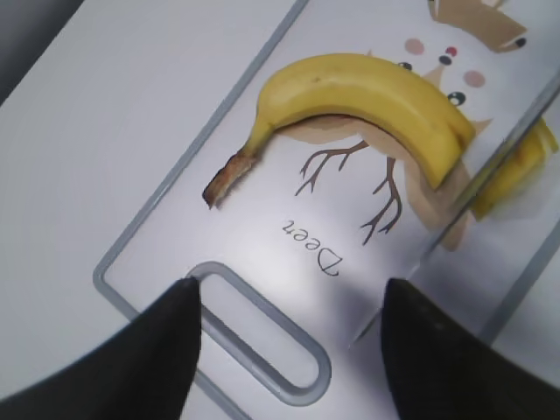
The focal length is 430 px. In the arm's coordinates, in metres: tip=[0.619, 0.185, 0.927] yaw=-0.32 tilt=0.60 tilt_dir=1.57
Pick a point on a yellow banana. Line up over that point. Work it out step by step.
Yellow banana: pixel (368, 92)
Spot straight below the gripper: (336, 298)
Offset right in the picture ~ 0.023 m
Offset up in the picture ~ 0.117 m
Picture right, in the arm's axes = (cos(yaw), sin(yaw)) = (cos(-0.32), sin(-0.32)) = (0.949, -0.315)
Picture up, in the arm's axes = (-sin(yaw), cos(yaw)) = (0.315, 0.949)
Move = offset right * picture right + offset up * picture up = 0.023 * (0.949, -0.315) + 0.117 * (0.315, 0.949) = (0.059, 0.104) m
New position = tip + move = (0.619, 0.185) + (0.059, 0.104) = (0.678, 0.289) m
Length of the move = sqrt(0.059**2 + 0.104**2) = 0.120 m
Lined up already (within 0.02 m)? 0.120 >= 0.02, so no
